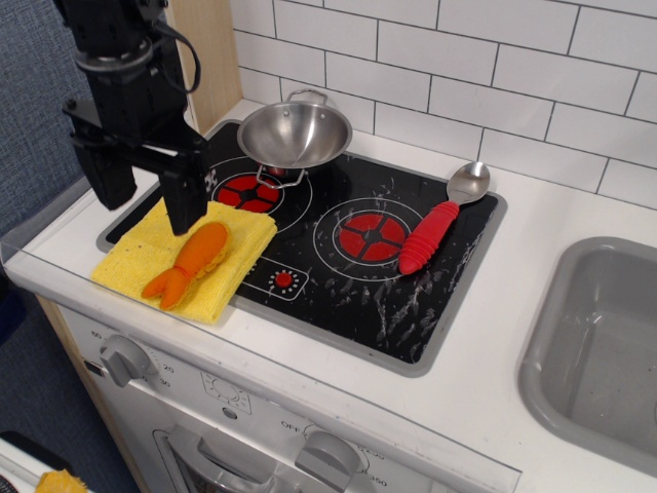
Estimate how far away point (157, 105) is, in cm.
34.6
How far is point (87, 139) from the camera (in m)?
0.368
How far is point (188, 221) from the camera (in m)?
0.368
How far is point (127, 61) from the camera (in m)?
0.311
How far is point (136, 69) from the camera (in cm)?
32.3
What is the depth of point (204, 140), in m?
0.338
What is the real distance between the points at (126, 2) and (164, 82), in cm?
5.1
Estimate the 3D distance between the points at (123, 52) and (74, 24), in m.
0.026
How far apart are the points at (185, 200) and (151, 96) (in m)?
0.060
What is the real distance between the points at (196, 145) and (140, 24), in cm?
6.6
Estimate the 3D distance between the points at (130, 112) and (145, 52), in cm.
3.3
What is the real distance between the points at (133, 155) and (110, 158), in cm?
2.3
